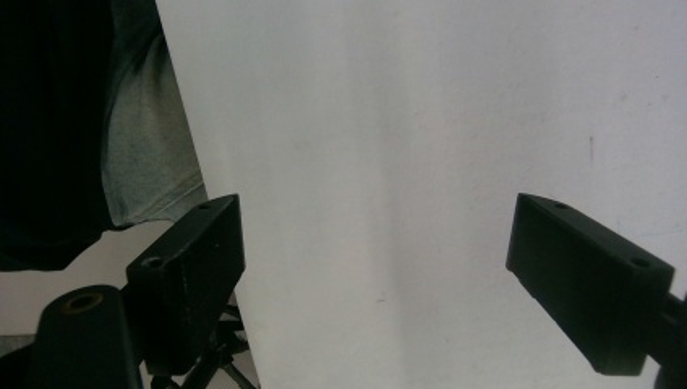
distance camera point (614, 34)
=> That's 0.191 meters.
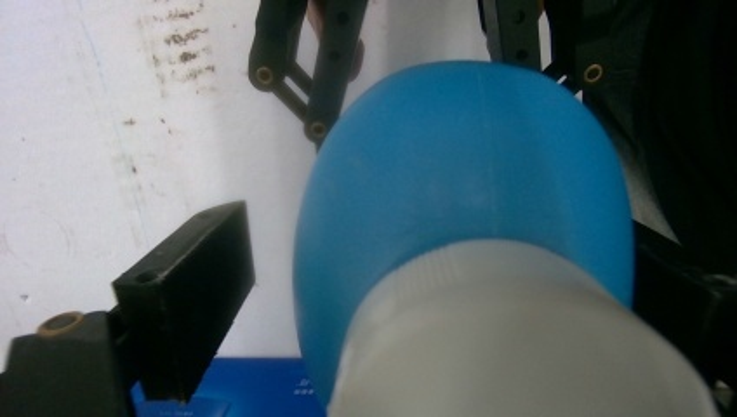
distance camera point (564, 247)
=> That's 0.063 meters.
